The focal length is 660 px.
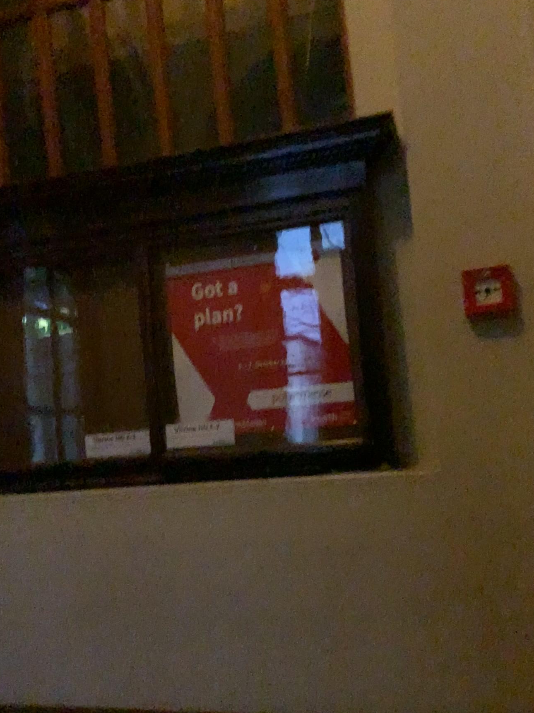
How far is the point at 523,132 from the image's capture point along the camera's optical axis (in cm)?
187

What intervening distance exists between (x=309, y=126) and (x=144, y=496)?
4.60 feet

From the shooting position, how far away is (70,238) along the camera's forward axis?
7.70 feet

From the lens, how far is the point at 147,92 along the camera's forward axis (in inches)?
105

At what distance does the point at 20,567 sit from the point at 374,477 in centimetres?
133

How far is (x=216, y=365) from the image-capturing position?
2.29 m

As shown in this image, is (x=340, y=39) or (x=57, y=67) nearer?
(x=340, y=39)

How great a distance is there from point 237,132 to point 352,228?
2.25 ft

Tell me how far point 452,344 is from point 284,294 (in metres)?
0.59

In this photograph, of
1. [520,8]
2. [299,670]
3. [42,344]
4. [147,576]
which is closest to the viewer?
[520,8]

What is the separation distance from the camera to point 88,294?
7.93ft

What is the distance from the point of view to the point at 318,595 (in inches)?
82.4

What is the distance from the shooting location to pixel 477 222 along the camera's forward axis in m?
1.95

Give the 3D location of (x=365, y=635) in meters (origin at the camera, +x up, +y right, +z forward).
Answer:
(-0.87, 0.31, 2.05)

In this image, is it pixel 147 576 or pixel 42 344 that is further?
pixel 42 344

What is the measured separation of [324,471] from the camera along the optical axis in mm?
2084

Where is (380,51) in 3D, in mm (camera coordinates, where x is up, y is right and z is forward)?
(1005, 375, 2169)

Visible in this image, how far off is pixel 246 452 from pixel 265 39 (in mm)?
1563

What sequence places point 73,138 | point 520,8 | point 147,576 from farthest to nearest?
1. point 73,138
2. point 147,576
3. point 520,8

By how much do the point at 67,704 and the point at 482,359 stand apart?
1.85 meters

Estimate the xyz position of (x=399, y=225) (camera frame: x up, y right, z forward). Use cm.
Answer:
(43, 43, 215)

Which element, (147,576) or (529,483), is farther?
(147,576)

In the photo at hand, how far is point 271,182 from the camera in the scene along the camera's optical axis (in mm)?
2148
